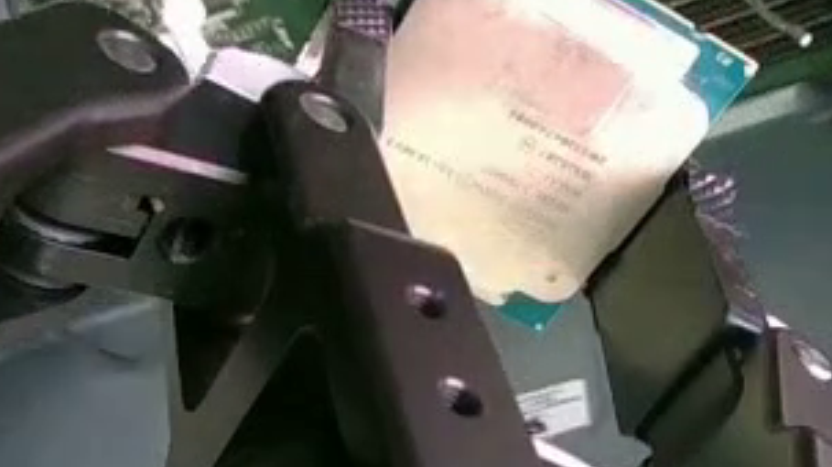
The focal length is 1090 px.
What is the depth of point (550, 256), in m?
0.155
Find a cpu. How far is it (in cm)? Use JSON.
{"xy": [545, 141], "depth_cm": 14.4}
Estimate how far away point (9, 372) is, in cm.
37.6
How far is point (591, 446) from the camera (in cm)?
24.4
